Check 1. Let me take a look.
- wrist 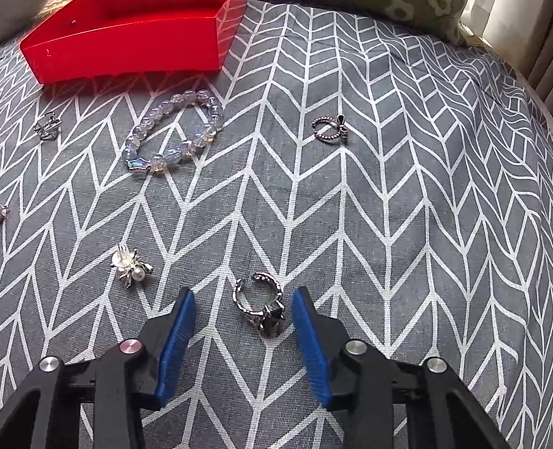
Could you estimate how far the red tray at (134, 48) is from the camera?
6.8 inches.
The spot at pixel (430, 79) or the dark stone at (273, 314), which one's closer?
The dark stone at (273, 314).
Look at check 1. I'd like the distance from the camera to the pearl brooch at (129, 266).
4.7 inches.
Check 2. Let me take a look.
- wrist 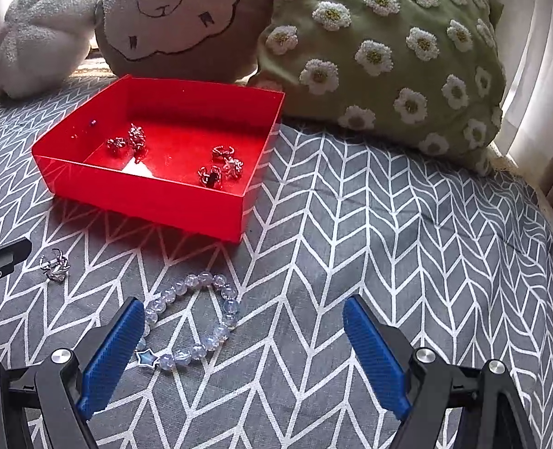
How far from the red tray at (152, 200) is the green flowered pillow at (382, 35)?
12.6 inches.
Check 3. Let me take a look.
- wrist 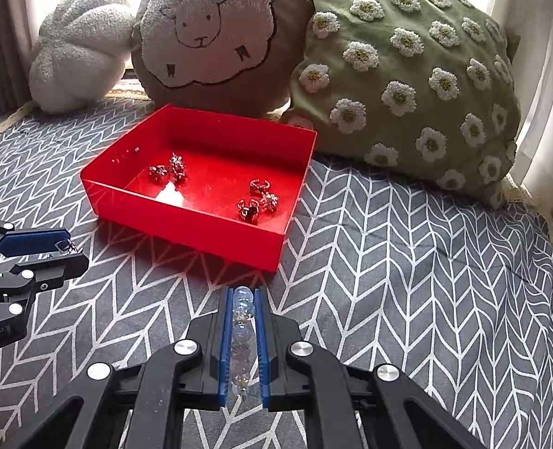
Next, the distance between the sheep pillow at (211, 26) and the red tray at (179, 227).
12.5 inches.
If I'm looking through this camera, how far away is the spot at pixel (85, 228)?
9.7 inches.
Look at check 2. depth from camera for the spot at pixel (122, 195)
7.6 inches.
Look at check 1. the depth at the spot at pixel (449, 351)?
4.8 inches.
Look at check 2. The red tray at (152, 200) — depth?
7.5 inches.
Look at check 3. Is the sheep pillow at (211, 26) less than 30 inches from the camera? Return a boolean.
True
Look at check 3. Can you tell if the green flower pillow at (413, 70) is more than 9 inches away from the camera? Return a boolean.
True
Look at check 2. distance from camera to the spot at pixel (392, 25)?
10.5 inches.
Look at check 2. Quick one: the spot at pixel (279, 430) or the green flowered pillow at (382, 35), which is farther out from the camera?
The green flowered pillow at (382, 35).
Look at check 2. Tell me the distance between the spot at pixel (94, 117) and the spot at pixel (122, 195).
5.5 inches.
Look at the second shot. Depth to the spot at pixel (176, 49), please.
13.2 inches.
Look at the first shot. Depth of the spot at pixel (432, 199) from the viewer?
6.5 inches.
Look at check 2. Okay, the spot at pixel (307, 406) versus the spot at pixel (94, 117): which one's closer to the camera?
The spot at pixel (307, 406).
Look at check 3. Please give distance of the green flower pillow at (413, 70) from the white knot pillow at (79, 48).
22.7 inches.
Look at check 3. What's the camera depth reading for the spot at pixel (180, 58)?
14.6 inches.
